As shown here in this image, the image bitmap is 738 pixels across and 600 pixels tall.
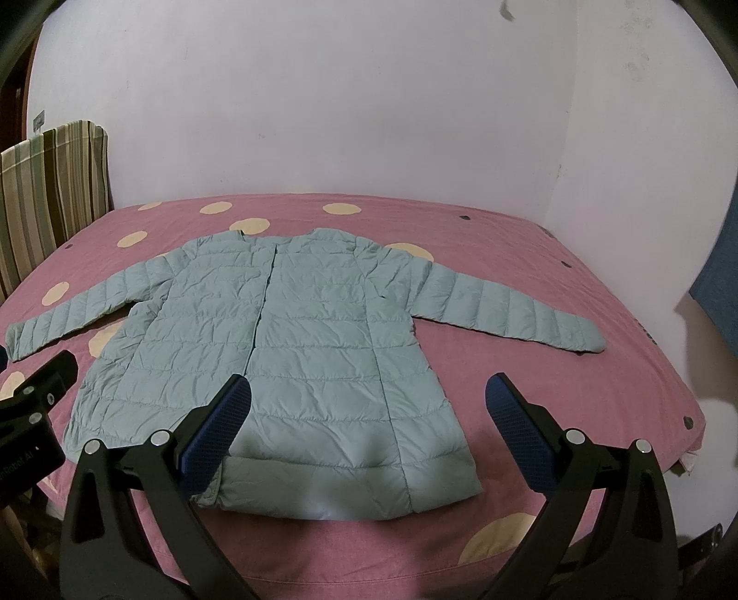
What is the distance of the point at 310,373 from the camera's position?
32.8 centimetres

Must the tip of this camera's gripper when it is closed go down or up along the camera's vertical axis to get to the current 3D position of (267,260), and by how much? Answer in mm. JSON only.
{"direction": "up", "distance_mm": 126}

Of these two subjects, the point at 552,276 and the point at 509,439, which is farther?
the point at 552,276

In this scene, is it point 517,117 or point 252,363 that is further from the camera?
point 517,117

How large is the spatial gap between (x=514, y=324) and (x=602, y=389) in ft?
0.638

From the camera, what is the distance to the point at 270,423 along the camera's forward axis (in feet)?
0.879

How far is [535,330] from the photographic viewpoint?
0.433 meters

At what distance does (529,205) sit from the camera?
0.952 metres

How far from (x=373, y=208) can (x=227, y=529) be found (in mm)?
835

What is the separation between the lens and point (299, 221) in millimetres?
721

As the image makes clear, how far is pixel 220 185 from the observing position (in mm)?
899

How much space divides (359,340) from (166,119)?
109.8 cm

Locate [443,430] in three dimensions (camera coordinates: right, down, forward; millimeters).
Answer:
(75, 129, 278)

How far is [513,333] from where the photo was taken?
1.401 feet

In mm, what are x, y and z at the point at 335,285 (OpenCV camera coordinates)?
(-61, -34, 482)

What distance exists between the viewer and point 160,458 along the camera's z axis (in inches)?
2.23

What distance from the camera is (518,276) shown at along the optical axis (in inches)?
23.98

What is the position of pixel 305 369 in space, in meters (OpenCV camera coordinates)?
(-0.078, 0.075, 0.333)

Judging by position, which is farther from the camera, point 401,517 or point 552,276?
point 552,276

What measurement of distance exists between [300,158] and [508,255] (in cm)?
72.0

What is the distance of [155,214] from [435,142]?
991 mm

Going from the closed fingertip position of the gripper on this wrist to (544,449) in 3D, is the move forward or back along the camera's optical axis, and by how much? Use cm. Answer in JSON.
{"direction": "back", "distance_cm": 6.3}

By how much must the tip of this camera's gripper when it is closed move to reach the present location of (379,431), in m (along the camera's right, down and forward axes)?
(0.007, 0.091, 0.149)

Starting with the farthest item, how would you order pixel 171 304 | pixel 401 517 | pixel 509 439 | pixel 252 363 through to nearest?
1. pixel 171 304
2. pixel 252 363
3. pixel 401 517
4. pixel 509 439

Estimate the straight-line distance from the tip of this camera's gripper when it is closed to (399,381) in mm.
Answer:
212

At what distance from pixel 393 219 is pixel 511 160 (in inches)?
20.42

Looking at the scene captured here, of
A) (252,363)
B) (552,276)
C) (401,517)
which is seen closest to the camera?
(401,517)
